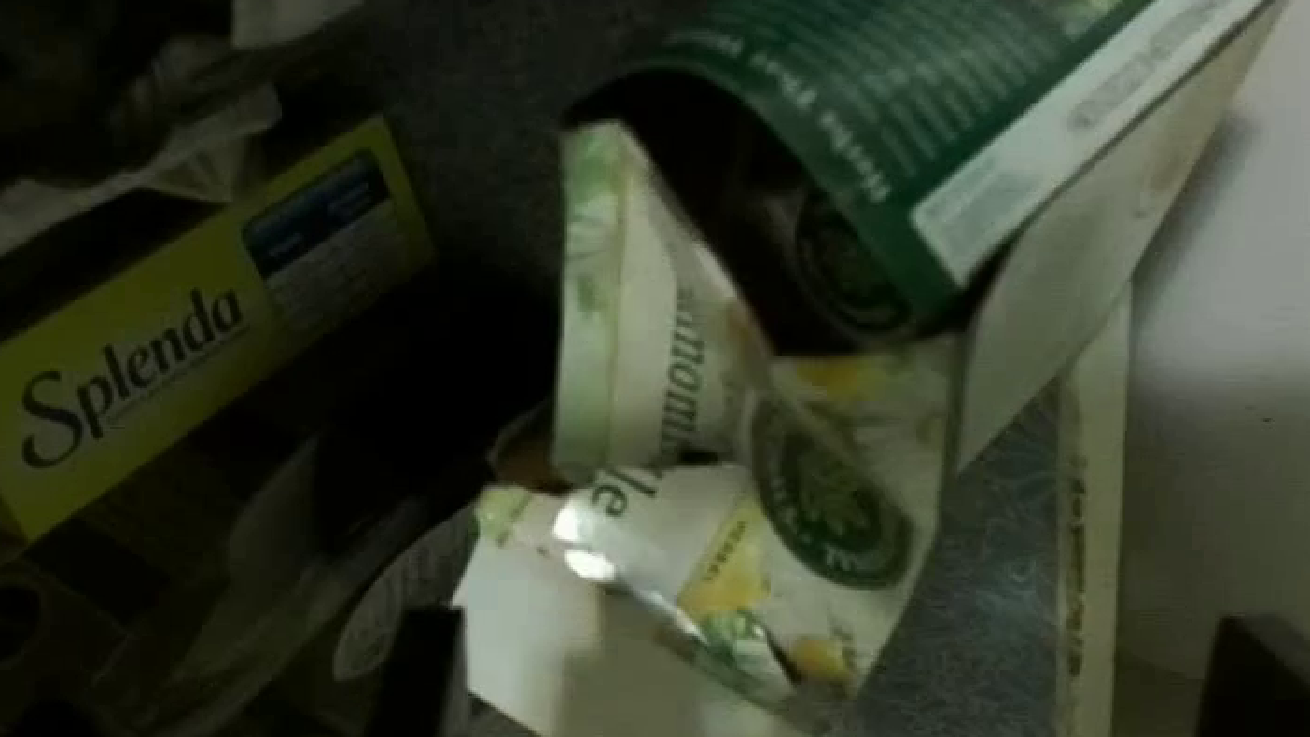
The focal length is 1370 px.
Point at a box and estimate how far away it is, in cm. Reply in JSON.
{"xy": [88, 390], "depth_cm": 34.6}
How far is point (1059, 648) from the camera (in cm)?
33.9
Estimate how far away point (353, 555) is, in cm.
35.5
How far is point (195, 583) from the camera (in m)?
0.372
